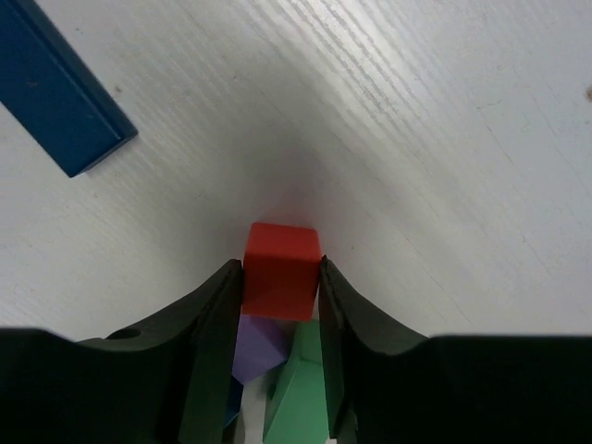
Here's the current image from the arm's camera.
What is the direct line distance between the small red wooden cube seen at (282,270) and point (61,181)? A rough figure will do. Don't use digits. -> Ten centimetres
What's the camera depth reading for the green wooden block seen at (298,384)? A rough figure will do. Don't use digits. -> Sixteen centimetres
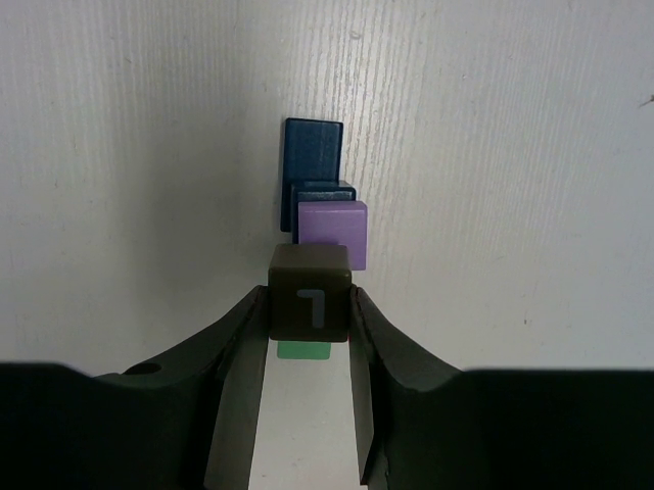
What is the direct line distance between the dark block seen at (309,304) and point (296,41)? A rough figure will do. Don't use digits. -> Fourteen centimetres
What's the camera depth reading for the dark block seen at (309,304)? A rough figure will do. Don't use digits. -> Fourteen centimetres
